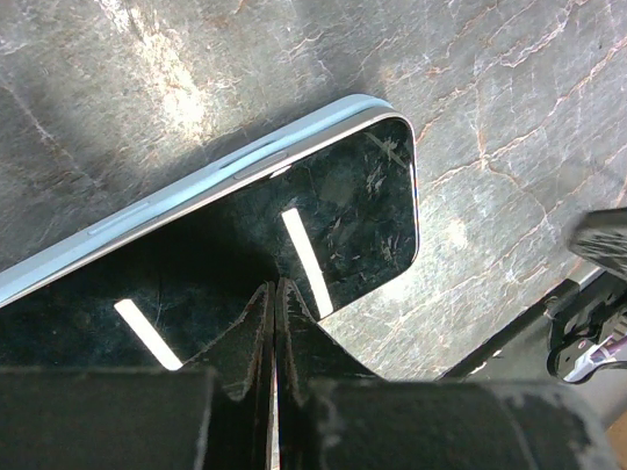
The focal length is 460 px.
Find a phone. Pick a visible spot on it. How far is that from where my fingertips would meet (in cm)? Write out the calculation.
Where the fingertips would meet: pixel (274, 292), depth ≈ 14.9 cm
Phone: pixel (312, 204), depth ≈ 14.1 cm
Forward = object depth − fingertip depth = 14.1 − 14.9 = -0.8 cm
Right of the fingertips ≈ 1.2 cm
Down from the fingertips ≈ -2.8 cm
Straight-line distance = √(forward² + right² + down²) = √((-0.8)² + 1.2² + (-2.8)²) = 3.1 cm
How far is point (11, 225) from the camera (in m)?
0.12
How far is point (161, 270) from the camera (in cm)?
12.8
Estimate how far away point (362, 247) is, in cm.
16.1
